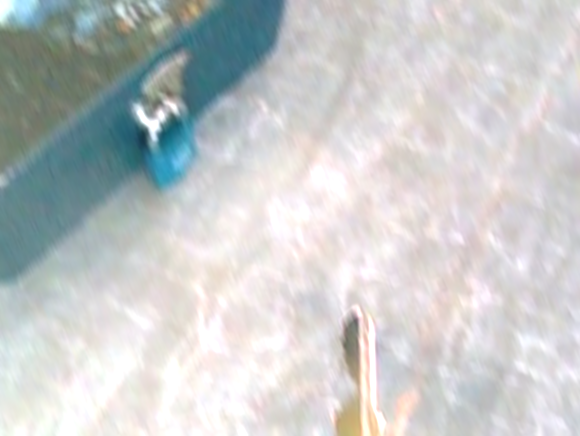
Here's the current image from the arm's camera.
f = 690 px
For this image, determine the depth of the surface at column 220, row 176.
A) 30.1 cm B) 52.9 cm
A

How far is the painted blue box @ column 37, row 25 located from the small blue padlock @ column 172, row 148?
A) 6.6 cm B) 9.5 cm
A

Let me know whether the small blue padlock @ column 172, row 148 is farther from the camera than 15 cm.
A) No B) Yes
B

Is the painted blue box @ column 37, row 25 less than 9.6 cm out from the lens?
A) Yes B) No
B

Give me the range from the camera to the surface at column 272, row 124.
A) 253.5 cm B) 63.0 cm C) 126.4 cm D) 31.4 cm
D

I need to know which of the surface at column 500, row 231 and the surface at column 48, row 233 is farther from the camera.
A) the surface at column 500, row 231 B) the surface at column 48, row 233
A

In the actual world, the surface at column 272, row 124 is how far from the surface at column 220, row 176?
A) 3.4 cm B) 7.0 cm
A

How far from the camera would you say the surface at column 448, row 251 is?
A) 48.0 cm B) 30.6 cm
B

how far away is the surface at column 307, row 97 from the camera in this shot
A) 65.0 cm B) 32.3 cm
B

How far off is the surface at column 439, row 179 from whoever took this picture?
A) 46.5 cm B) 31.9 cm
B

